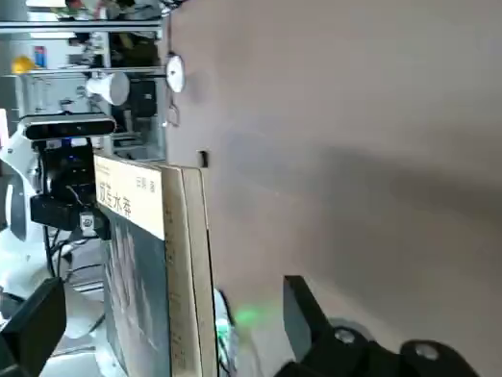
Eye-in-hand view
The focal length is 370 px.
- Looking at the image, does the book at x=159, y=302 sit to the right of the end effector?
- No.
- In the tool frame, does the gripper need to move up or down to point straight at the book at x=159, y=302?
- Down.
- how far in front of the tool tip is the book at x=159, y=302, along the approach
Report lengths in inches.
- ~4.7 in.
